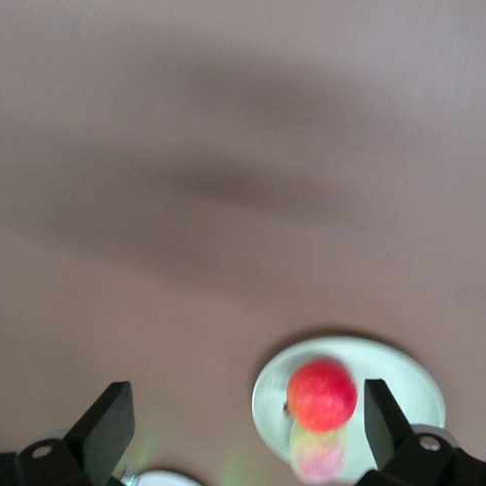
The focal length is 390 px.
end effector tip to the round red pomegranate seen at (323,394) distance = 0.287 meters.
